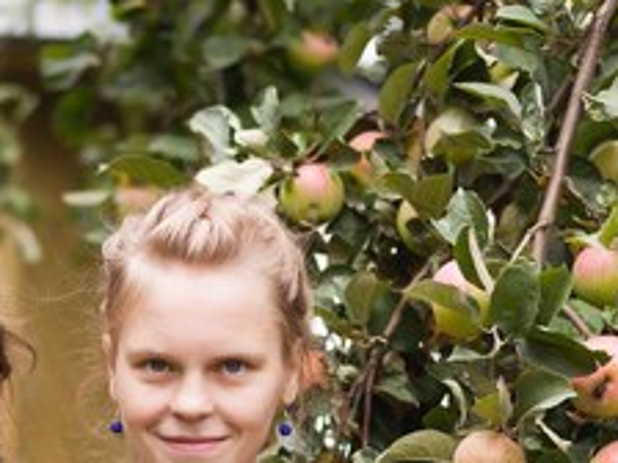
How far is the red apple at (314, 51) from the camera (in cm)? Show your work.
Edge pixels: (288, 50), (339, 50)
Real size ~ 6.5 cm
Size in the image = 339 - 288 = 51 px
Focal length ~ 2300 px
Distance from the camera = focal length * real size / size in the image = 2300 * 6.5 / 51 = 293.1 cm
